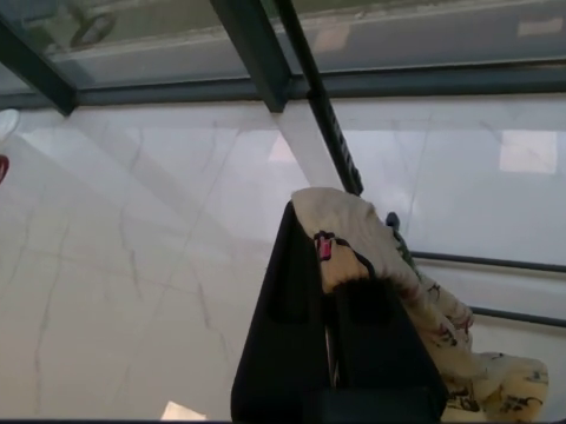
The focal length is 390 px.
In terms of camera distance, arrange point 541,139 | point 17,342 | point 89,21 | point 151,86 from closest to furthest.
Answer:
point 541,139, point 17,342, point 89,21, point 151,86

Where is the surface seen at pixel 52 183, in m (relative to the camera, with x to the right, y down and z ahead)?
(-1.147, -0.143, 1.901)

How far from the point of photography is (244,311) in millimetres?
1224

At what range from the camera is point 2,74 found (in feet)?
7.638

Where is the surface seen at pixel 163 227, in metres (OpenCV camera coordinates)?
(-0.470, 0.064, 1.509)

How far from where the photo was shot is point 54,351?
1374mm

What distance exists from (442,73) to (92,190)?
1.543m

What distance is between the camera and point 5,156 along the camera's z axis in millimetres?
2188

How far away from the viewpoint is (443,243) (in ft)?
3.710

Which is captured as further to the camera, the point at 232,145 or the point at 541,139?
the point at 232,145

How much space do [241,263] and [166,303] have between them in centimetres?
29.7

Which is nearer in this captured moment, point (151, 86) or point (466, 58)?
point (466, 58)

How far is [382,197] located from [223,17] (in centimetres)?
80.1

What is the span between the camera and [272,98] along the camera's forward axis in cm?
155.2

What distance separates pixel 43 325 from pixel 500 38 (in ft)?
6.222

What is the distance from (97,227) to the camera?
1632 millimetres

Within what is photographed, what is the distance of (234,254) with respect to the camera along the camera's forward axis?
134.3cm

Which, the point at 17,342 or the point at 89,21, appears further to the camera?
the point at 89,21

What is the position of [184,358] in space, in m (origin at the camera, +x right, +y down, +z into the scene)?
(-0.310, 0.464, 1.206)

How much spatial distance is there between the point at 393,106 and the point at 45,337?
1556 mm

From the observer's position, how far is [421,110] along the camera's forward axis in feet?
4.506

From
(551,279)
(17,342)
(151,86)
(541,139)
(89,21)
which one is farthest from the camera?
(151,86)

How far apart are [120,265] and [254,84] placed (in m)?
0.927
